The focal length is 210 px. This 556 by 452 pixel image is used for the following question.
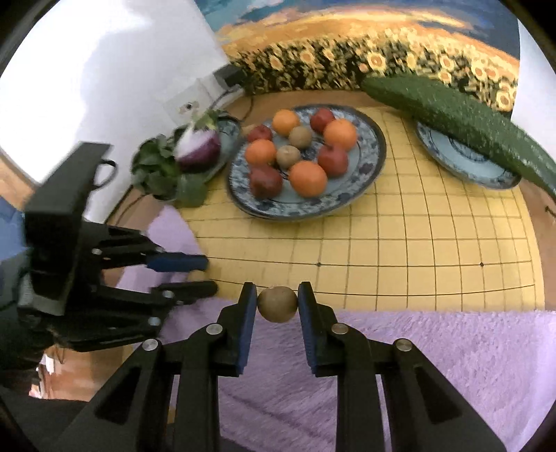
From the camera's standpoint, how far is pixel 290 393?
11.4 cm

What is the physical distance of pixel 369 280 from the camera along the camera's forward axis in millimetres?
147

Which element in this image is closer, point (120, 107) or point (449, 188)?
point (449, 188)

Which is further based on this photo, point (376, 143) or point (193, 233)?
point (193, 233)

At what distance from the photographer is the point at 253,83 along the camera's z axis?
0.353 meters

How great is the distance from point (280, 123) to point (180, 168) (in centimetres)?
14.0

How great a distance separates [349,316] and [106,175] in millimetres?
518

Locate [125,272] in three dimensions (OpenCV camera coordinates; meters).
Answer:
(-0.234, 0.060, 0.260)

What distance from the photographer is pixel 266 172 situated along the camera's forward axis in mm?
190

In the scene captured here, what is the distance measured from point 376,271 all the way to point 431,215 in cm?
7.2

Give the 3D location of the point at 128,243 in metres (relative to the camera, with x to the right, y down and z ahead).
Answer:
(-0.142, 0.011, 0.166)

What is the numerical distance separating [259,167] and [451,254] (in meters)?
0.186

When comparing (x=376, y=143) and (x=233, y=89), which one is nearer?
(x=376, y=143)

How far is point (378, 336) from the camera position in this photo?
0.386 feet

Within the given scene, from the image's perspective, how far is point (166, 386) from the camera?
2.24 inches

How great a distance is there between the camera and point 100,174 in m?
0.336

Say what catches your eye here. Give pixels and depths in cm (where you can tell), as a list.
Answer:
- large plate (377, 153): 17.9 cm
- purple towel (452, 365)
- kiwi (277, 305): 11.6 cm

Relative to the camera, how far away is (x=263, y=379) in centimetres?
12.5
